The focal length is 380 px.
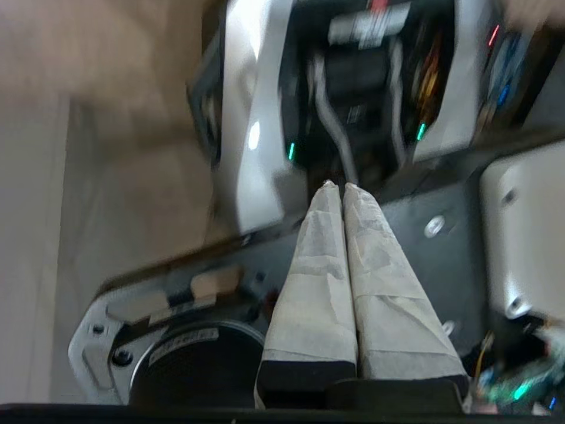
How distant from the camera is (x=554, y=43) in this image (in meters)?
0.915

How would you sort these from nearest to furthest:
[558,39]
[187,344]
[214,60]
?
[187,344]
[214,60]
[558,39]

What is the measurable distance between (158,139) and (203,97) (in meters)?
0.224

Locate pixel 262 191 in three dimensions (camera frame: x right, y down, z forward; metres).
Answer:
(-0.037, -0.040, 0.741)

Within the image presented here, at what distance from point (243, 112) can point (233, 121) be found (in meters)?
0.030

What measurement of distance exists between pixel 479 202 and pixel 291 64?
43.4 cm

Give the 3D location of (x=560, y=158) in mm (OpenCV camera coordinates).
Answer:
(204, -40, 267)

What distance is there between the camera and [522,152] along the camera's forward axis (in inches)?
11.51

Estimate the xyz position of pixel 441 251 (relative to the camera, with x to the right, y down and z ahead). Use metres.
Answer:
(0.121, 0.030, 0.284)

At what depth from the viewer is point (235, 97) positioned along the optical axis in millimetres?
636

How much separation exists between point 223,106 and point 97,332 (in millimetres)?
489

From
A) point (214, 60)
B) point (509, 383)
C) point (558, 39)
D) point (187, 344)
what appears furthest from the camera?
point (558, 39)

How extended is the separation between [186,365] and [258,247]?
84 mm

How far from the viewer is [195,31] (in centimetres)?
75.8

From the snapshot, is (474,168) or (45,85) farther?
(45,85)

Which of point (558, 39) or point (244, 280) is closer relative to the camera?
point (244, 280)

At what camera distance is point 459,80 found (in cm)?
72.1

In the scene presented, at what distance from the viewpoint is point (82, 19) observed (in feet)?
2.299

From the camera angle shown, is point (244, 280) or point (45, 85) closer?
point (244, 280)

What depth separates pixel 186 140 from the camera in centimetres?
85.2

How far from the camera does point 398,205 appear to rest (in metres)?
0.263

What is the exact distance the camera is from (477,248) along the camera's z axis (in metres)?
0.295

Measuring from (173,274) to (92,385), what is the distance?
0.090 metres
